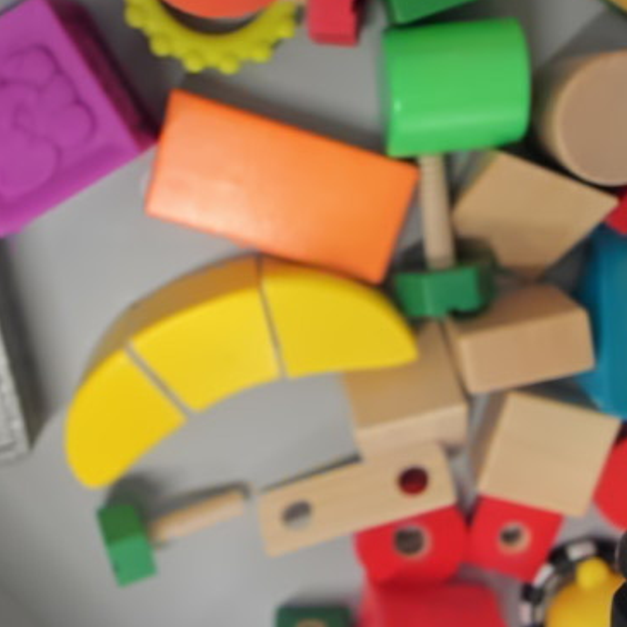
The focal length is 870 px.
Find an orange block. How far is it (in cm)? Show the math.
Location: (307, 197)
Edge pixels: (158, 150), (400, 227)
Span in pixels = √((400 - 158)² + (227 - 150)²) = 254 px
Actual span ≈ 9.0 cm
Distance from the camera = focal length · actual span / span in pixels = 870 · 9.0 / 254 = 30.8 cm
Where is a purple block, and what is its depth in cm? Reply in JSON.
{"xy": [26, 107], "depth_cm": 27.0}
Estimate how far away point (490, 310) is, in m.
0.32
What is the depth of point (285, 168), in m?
0.31
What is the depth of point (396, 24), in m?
0.30
